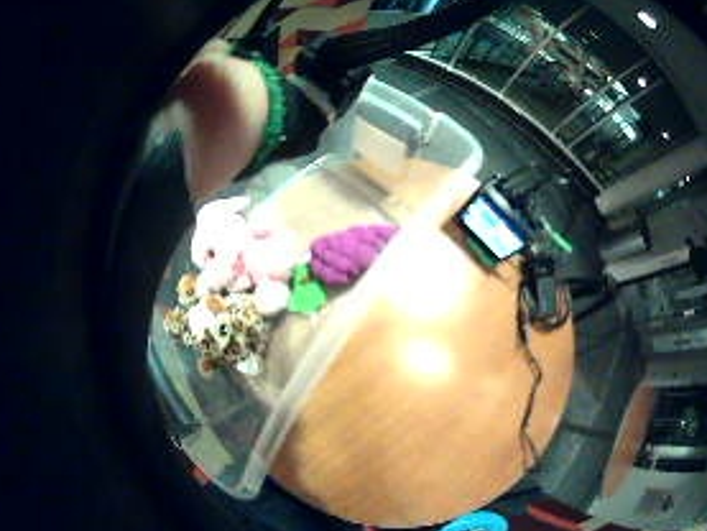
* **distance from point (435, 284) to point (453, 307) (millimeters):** 51
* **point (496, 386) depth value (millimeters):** 237
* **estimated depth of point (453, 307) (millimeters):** 289
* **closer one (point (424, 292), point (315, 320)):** point (315, 320)
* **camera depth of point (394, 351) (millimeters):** 272
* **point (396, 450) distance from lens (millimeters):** 219
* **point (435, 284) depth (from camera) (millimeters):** 305
